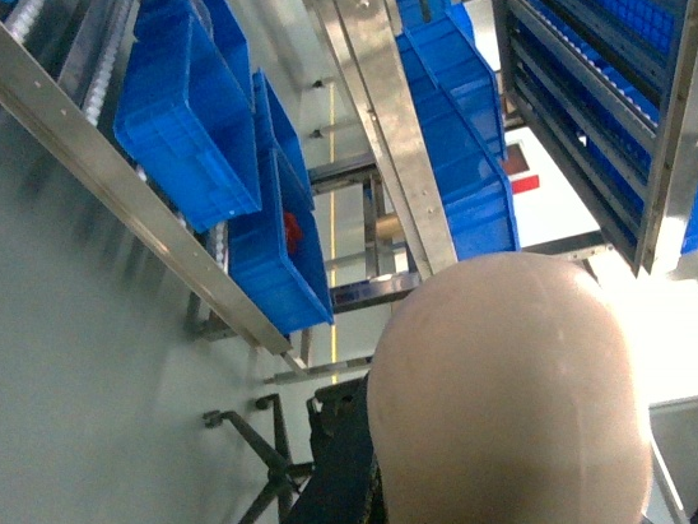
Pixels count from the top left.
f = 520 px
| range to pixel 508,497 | 0.065 m |
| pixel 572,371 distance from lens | 0.065 m |
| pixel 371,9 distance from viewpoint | 0.764 m |
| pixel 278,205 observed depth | 1.389 m |
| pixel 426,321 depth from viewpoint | 0.074 m |
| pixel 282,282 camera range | 1.358 m |
